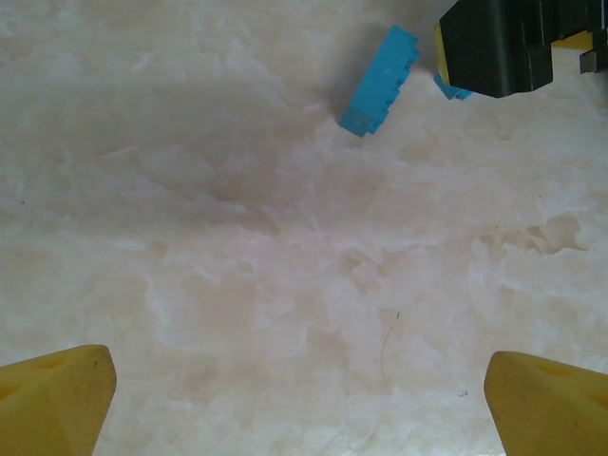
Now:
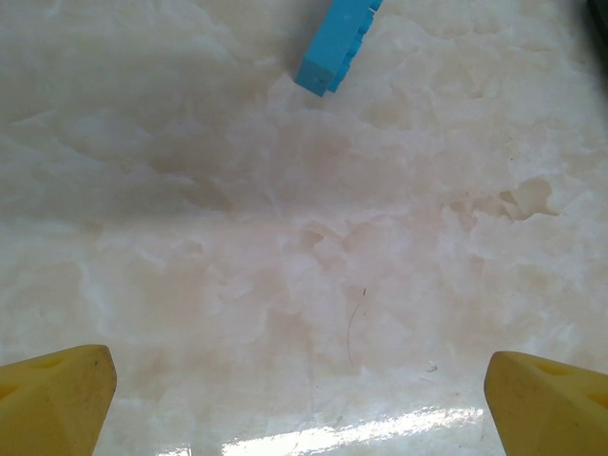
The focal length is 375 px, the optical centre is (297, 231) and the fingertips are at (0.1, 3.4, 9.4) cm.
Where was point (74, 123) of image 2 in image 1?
[150, 157]
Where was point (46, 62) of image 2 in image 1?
[130, 106]
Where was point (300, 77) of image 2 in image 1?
[344, 121]
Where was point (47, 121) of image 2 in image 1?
[128, 154]
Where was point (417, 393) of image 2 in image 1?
[448, 416]
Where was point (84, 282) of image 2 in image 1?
[149, 294]
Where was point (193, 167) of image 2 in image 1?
[247, 197]
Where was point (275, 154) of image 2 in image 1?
[319, 187]
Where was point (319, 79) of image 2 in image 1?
[361, 122]
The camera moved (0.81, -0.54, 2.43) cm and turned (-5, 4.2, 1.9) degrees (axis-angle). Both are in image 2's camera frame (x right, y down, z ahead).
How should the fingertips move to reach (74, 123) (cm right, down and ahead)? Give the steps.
Match in image 1: (150, 157)
Lens distortion: small
Corrected for the turn = (150, 157) rotated by (5, -4.2, -1.9) degrees = (111, 125)
Disparity in x = 111 - 74 = 37 px
Pixels from centre = 111 - 297 = -186 px
Depth = (focal length * move right - pixels from centre * move ahead) / disparity = (375 * 0.81 - (-186) * 2.43) / 37 = (303.75 - (-451.98)) / 37 = 755.73 / 37 = 20.4 cm
Right of the camera ~ -12.3 cm
Down from the camera ~ -5.9 cm
Offset = (right, down, depth) - fingertips = (-12.3, -5.9, 20.4) - (0.1, 3.4, 9.4) = (-12.4, -9.3, 11.0) cm
Would closing now pinch that exact spot? no
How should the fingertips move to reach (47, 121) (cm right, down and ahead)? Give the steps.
Match in image 1: (128, 154)
Lens distortion: small
Corrected for the turn = (128, 154) rotated by (5, -4.2, -1.9) degrees = (86, 122)
Disparity in x = 86 - 47 = 39 px
Pixels from centre = 86 - 297 = -211 px
Depth = (focal length * move right - pixels from centre * move ahead) / disparity = (375 * 0.81 - (-211) * 2.43) / 39 = (303.75 - (-512.73)) / 39 = 816.48 / 39 = 20.9 cm
Right of the camera ~ -14.2 cm
Down from the camera ~ -6.2 cm
Offset = (right, down, depth) - fingertips = (-14.2, -6.2, 20.9) - (0.1, 3.4, 9.4) = (-14.3, -9.6, 11.5) cm
Would closing now pinch that exact spot? no
